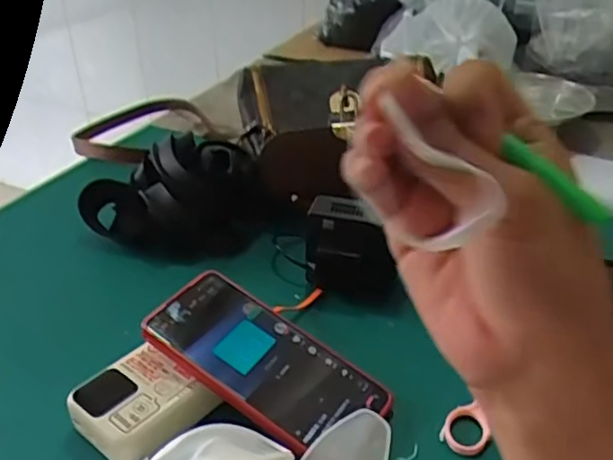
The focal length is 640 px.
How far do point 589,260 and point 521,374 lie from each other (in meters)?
0.043

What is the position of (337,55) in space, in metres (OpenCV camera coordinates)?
(0.051, -0.292, 1.073)

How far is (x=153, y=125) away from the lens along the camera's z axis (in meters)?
0.865

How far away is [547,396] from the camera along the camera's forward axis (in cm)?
21.4

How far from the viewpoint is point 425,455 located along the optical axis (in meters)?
0.409

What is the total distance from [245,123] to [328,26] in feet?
1.629

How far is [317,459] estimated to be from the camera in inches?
15.32

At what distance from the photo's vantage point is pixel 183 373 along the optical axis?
42.8cm

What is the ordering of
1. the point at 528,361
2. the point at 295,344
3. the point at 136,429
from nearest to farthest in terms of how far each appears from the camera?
1. the point at 528,361
2. the point at 136,429
3. the point at 295,344

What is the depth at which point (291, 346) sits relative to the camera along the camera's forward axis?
17.86 inches

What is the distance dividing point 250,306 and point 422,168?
0.276 meters

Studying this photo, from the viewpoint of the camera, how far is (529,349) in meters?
0.208

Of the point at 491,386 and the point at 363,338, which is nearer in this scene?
the point at 491,386

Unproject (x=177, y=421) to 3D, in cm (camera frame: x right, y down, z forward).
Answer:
(-8.2, 12.1, 40.6)

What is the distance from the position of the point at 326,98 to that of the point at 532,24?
0.406 m

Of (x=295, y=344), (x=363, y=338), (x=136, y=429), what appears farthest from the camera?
(x=363, y=338)

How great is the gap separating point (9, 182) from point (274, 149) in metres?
2.246

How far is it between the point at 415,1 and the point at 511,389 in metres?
0.829

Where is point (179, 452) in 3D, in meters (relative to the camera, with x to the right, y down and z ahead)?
(-0.069, 0.120, 0.347)

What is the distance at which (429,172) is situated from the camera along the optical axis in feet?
0.706

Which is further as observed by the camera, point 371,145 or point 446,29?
point 446,29

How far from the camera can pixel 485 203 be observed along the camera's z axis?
205 millimetres

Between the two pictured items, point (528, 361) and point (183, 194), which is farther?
point (183, 194)
